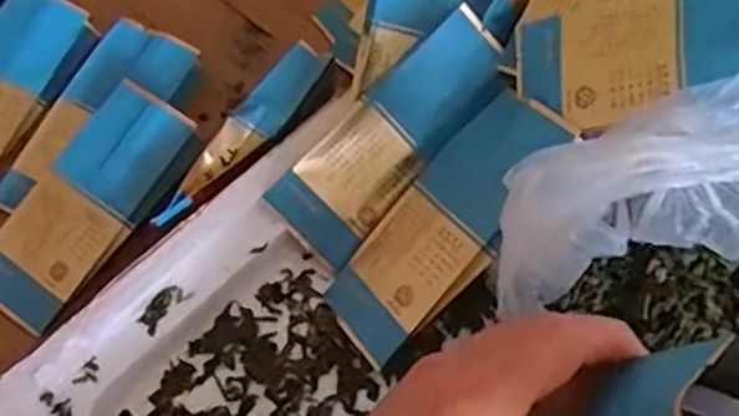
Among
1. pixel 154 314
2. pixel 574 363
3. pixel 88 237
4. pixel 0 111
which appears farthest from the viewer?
pixel 0 111

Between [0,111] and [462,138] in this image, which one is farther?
[0,111]

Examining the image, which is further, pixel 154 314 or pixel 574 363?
pixel 154 314

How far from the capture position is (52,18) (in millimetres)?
467

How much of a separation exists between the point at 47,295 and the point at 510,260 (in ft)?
0.77

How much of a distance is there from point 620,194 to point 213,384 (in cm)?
19.6

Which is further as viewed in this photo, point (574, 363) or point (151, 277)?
point (151, 277)

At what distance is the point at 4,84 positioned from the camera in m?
0.45

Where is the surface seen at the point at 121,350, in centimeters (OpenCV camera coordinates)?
(-10.6, 6.1, 34.0)

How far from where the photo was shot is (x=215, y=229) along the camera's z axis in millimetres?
365

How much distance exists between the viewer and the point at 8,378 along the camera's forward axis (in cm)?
32.3

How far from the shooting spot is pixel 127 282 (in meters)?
0.35

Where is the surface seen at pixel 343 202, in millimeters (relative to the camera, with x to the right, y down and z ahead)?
(-12, -3, 372)

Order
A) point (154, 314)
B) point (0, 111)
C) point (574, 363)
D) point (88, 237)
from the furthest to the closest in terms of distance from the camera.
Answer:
point (0, 111), point (88, 237), point (154, 314), point (574, 363)

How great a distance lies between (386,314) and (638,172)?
0.13 metres

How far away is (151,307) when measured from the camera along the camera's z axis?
34.8 centimetres

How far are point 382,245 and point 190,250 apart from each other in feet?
0.29

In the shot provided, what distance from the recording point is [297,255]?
382 mm

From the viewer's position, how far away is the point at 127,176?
399mm

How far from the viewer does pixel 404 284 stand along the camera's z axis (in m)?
0.34

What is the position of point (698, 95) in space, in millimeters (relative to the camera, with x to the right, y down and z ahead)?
(118, -40, 285)

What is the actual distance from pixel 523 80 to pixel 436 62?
0.137ft
